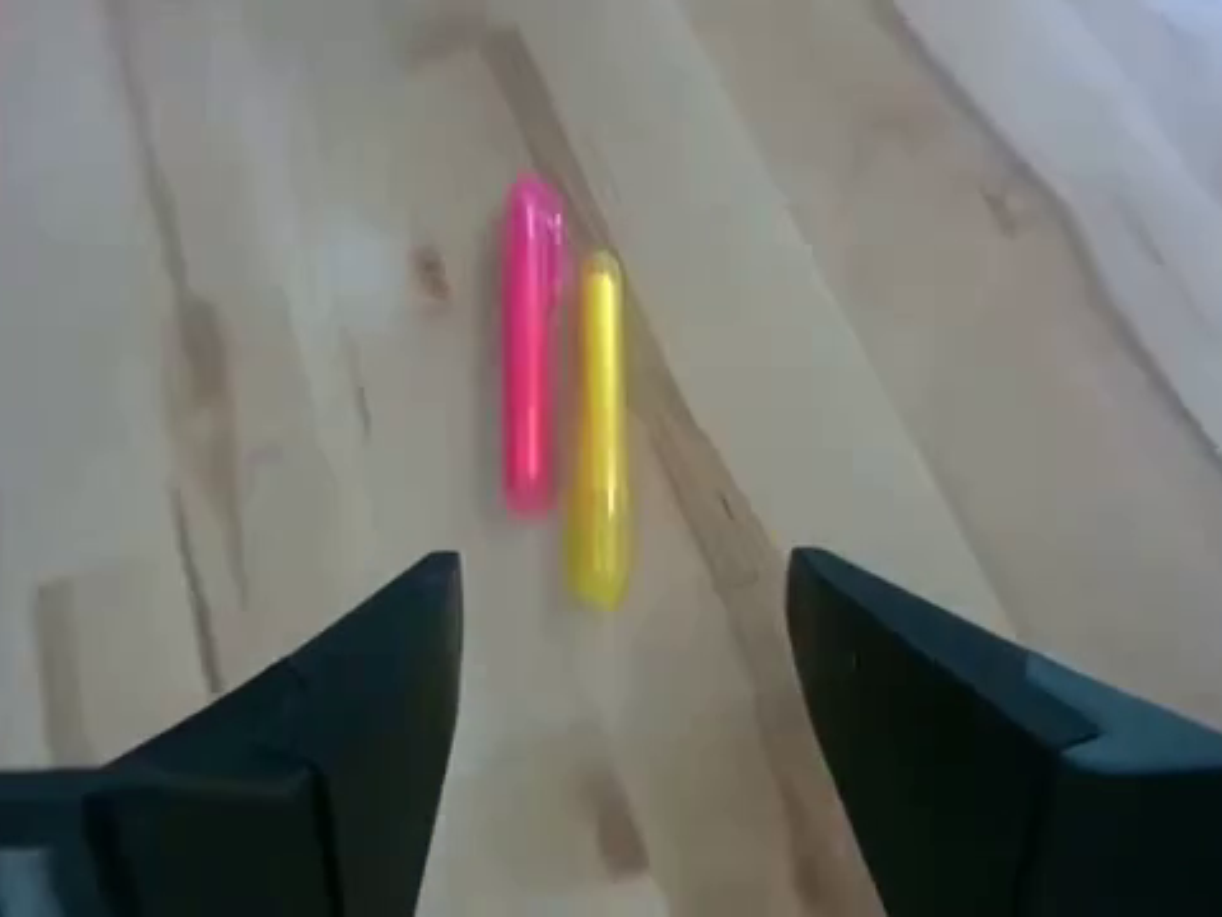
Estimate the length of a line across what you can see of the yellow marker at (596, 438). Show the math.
True size: about 9.2 cm
Edge pixels: (596, 250), (596, 610)
Size in pixels = 610 - 250 = 360 px
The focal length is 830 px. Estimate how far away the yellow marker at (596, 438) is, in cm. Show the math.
Depth = focal length * true size / size in pixels = 830 * 9.2 / 360 = 21.2 cm
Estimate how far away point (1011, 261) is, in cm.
19.5
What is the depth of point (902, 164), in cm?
20.8
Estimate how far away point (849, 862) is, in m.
0.16
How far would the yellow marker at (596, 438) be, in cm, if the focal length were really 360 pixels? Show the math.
Depth = focal length * true size / size in pixels = 360 * 9.2 / 360 = 9.2 cm
